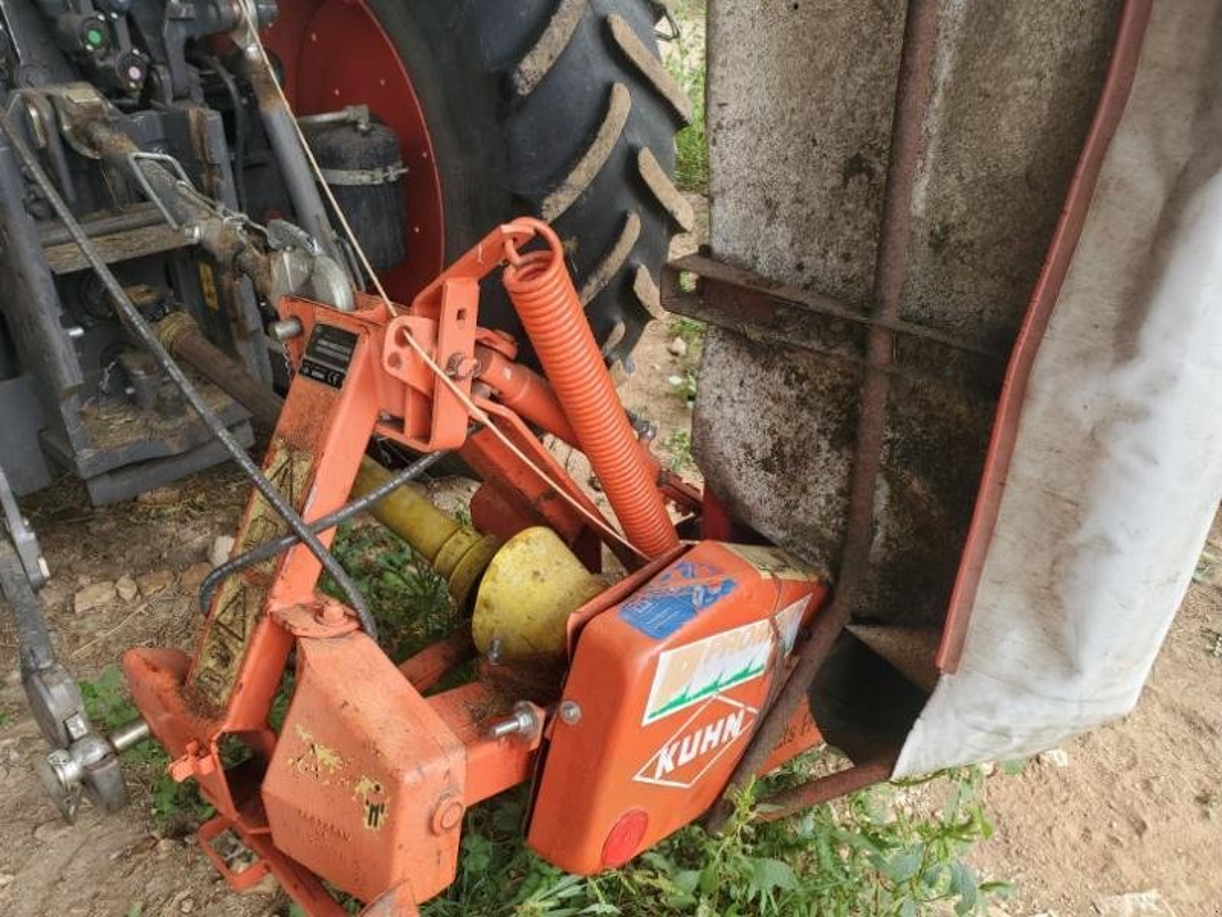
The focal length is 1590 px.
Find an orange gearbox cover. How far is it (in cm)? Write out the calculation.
Location: (665, 700)
Edges: (555, 862), (769, 547)
Apparent span = √((769 - 555)² + (862 - 547)²) = 381 px
Actual span ≈ 49.4 cm
Distance from the camera = focal length × actual span / apparent span = 1590 × 49.4 / 381 = 206.2 cm
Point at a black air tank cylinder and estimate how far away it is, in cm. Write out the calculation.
Location: (367, 185)
Edges: (344, 124), (396, 265)
Apparent span = √((396 - 344)² + (265 - 124)²) = 150 px
Actual span ≈ 25.4 cm
Distance from the camera = focal length × actual span / apparent span = 1590 × 25.4 / 150 = 269.2 cm
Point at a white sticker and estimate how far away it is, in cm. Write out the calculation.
Location: (718, 662)
Edges: (645, 705), (810, 599)
Apparent span = √((810 - 645)² + (705 - 599)²) = 196 px
Actual span ≈ 25.3 cm
Distance from the camera = focal length × actual span / apparent span = 1590 × 25.3 / 196 = 205.2 cm
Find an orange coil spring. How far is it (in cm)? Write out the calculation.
Location: (587, 388)
Edges: (514, 223), (660, 554)
Apparent span = √((660 - 514)² + (554 - 223)²) = 362 px
Actual span ≈ 49.1 cm
Distance from the camera = focal length × actual span / apparent span = 1590 × 49.1 / 362 = 215.7 cm
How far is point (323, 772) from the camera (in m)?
2.002
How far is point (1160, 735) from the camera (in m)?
2.766
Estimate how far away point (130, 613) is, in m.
2.864
